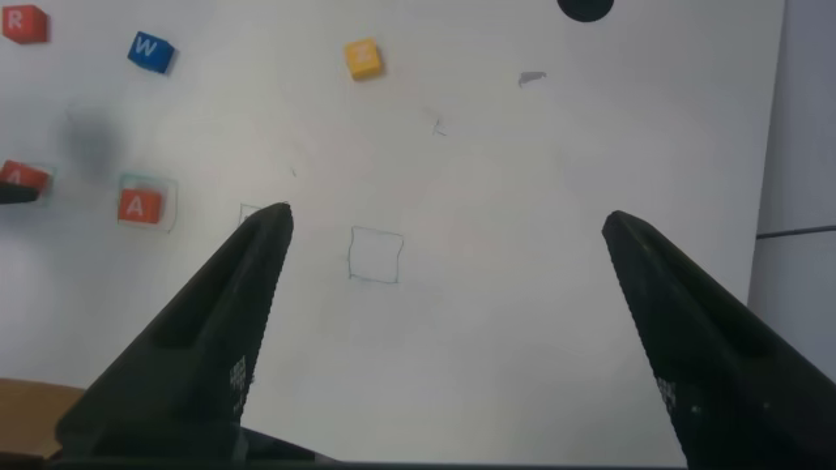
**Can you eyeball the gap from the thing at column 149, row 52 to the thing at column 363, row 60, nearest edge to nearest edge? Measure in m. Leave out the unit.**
0.172

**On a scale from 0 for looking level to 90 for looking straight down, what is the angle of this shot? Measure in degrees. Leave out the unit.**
86

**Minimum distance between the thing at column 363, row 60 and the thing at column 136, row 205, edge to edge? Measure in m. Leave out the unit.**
0.216

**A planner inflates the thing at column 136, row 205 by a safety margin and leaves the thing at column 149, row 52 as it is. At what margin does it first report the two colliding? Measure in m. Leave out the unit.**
0.117

